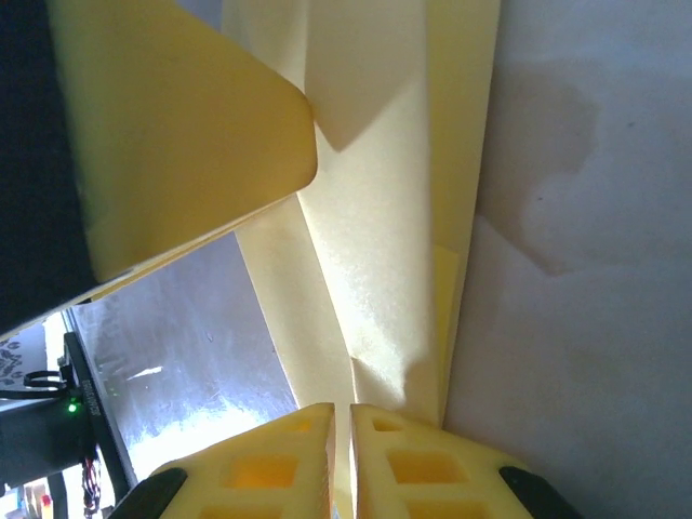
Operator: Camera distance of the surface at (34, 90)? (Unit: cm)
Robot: 4.2 centimeters
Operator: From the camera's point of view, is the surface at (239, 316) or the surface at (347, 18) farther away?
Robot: the surface at (239, 316)
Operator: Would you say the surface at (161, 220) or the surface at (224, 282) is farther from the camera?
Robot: the surface at (224, 282)
